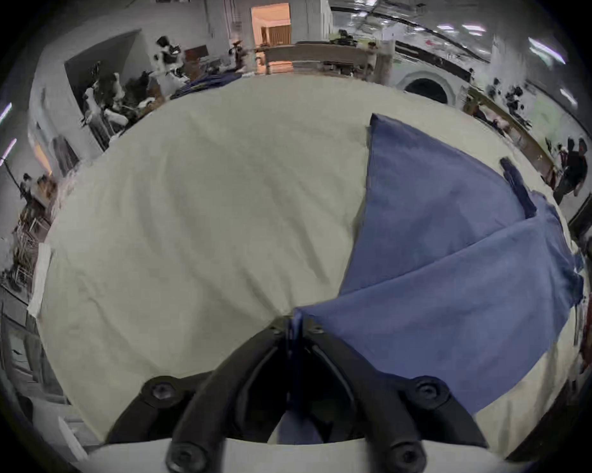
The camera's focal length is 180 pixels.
Point [371, 213] — depth? -> 158 millimeters.
If you measured from the camera, would point [184, 159] or point [153, 317] be closer? -> Point [153, 317].
What is the distance between the camera and point [383, 189]? -> 173 millimeters.
what depth is point [294, 264] at -> 123 millimeters.
